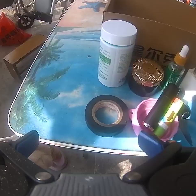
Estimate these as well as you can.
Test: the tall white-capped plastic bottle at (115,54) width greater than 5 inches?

no

